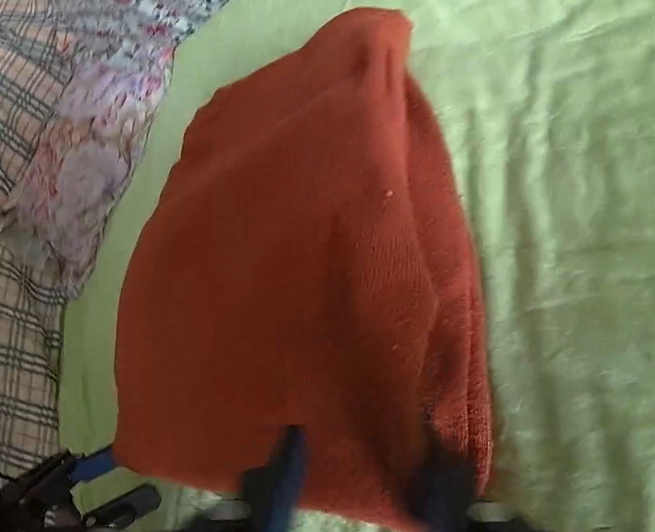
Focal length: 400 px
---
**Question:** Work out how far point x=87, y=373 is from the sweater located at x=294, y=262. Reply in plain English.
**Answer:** Around 0.450 m.

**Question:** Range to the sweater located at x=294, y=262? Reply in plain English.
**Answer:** Estimated at 0.160 m.

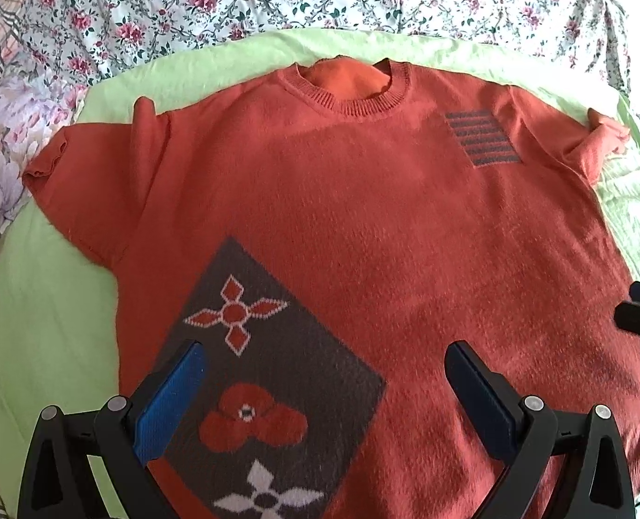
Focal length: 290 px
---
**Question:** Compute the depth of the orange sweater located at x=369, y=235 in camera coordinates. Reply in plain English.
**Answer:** About 0.223 m.

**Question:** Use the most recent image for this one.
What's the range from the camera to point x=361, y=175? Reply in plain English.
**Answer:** 0.254 m or so.

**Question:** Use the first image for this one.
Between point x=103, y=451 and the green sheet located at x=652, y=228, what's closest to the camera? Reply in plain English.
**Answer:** The green sheet located at x=652, y=228 sits closer.

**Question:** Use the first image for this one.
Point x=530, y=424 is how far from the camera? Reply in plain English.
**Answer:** Point x=530, y=424 sits about 0.115 m away.

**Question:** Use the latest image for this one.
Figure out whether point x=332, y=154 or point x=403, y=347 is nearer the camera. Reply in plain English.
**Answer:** That would be point x=403, y=347.

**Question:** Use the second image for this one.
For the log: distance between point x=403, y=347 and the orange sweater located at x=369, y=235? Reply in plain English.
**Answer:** Best guess: 0.090 m.

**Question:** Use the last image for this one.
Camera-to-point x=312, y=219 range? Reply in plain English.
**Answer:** Roughly 0.231 m from the viewpoint.

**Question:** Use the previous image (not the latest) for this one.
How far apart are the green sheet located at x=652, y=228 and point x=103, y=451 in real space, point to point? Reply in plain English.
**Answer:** 0.354 m

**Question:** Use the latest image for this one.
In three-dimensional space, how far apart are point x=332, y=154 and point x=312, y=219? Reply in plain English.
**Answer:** Estimated: 0.080 m.

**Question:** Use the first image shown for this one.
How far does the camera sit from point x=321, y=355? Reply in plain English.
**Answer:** It's about 0.142 m away.

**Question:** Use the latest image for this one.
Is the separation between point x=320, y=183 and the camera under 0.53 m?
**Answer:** yes

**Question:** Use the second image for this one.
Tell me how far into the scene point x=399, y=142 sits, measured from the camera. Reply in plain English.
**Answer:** It's roughly 0.279 m from the lens.

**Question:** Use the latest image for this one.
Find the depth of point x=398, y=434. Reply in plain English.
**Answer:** Roughly 0.151 m.

